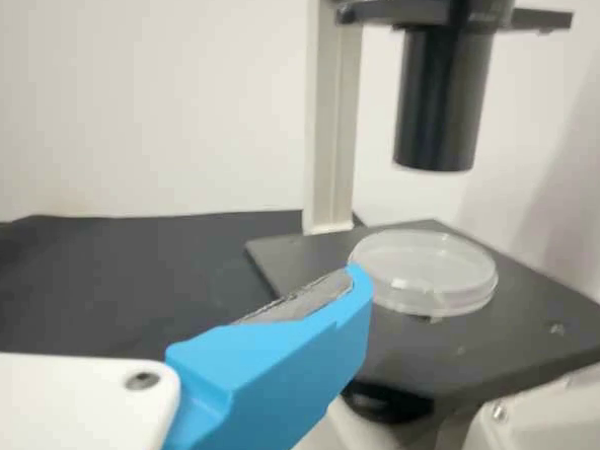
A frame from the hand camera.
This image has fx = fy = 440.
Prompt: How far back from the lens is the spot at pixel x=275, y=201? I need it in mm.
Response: 987 mm

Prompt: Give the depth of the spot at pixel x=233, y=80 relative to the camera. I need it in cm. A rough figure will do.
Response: 89 cm

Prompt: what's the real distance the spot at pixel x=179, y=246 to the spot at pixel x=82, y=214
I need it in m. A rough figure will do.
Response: 0.29 m

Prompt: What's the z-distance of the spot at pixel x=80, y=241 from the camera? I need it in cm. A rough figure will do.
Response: 81 cm

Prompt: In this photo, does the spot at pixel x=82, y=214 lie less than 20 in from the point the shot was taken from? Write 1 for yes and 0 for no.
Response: 0

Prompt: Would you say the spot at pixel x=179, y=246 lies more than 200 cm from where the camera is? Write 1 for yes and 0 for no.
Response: 0

